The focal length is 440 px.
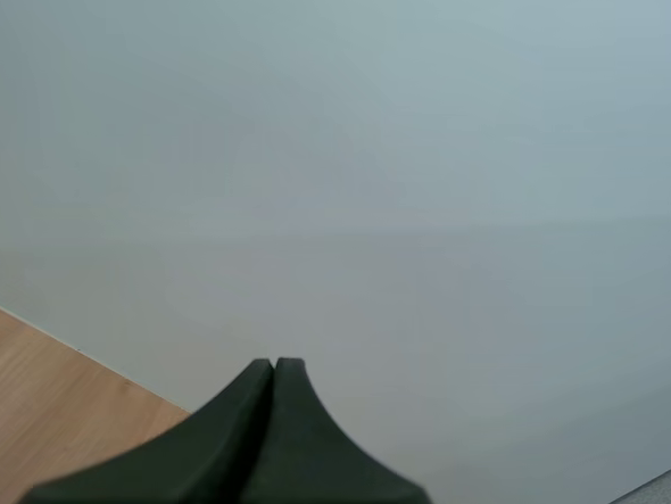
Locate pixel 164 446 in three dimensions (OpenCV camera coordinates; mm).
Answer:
(-26, 30, 66)

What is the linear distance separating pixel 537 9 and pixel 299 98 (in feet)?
0.542

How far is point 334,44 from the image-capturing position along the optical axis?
1.002 feet

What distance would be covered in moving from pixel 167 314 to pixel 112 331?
0.281ft

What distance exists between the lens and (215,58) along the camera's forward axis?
1.062 ft

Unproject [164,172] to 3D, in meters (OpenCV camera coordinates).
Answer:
(-0.149, -0.069, 0.379)

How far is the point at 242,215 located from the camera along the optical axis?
386mm

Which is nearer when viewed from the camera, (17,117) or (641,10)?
(641,10)

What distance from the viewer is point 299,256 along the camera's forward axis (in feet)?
1.301

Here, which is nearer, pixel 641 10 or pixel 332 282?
pixel 641 10

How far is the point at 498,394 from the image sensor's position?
0.435 m

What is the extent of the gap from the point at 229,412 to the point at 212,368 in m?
0.440

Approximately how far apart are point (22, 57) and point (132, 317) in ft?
0.870

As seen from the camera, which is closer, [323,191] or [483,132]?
[483,132]

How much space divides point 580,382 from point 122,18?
493 millimetres

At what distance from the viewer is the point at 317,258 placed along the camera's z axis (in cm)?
39.4

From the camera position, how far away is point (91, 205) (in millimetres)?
412

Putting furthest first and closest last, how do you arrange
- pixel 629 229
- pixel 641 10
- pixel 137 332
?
pixel 137 332
pixel 629 229
pixel 641 10

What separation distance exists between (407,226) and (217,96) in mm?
182

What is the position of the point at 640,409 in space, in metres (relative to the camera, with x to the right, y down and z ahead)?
(0.286, 0.147, 0.413)

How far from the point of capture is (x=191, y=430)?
0.073 m

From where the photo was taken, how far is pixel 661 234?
0.330 m

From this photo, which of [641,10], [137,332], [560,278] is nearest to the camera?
[641,10]
